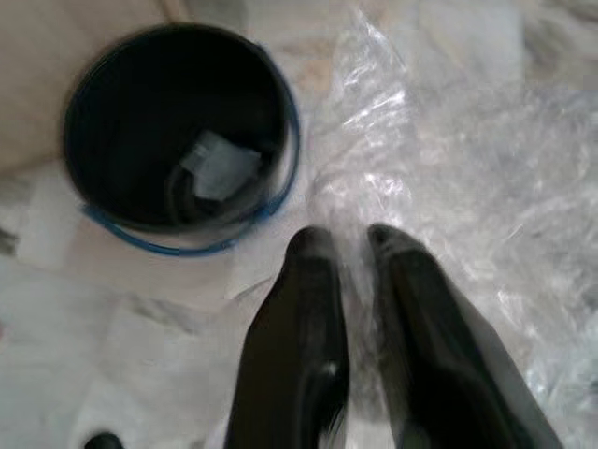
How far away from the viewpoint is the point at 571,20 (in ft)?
2.80

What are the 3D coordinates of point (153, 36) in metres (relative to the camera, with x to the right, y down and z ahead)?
(-0.184, -0.235, 0.486)

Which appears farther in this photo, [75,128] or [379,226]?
[75,128]

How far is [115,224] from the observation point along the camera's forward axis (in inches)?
18.08

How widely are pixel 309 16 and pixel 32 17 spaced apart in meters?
0.60

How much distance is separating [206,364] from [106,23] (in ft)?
1.80

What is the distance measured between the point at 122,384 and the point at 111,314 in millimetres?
127

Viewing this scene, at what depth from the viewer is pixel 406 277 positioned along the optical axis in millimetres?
66

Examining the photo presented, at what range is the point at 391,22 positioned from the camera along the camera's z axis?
849mm

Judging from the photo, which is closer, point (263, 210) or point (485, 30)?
point (263, 210)

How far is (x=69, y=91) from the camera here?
54.5 centimetres

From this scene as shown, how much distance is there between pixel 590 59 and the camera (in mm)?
831

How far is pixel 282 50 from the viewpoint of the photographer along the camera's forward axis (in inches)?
33.44

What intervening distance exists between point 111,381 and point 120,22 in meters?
0.58

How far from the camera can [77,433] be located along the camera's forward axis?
653 mm

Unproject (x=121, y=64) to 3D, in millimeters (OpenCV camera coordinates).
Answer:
(-230, -204, 496)

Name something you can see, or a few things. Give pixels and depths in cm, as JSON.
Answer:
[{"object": "pale scrap", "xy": [221, 166], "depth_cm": 73.3}]

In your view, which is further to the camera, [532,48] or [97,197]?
[532,48]
